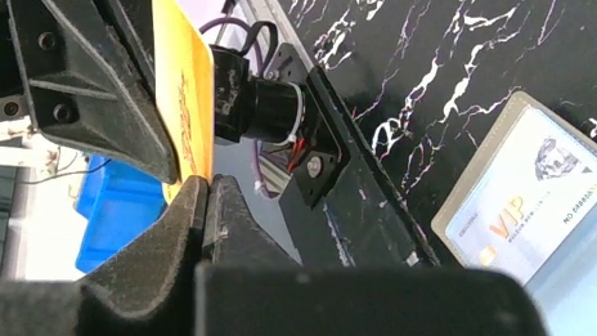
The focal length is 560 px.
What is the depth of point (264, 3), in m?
0.715
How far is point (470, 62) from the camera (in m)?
0.369
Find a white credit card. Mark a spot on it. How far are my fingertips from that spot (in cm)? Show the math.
Where the fingertips would meet: at (209, 186), depth ≈ 14.9 cm
White credit card: at (543, 184), depth ≈ 28.6 cm
Forward = object depth - fingertip depth = 28.6 - 14.9 = 13.7 cm
Right of the fingertips ≈ 16.5 cm
Down from the fingertips ≈ 1.6 cm
Distance = √(forward² + right² + down²) = √(13.7² + 16.5² + 1.6²) = 21.5 cm
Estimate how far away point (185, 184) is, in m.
0.134
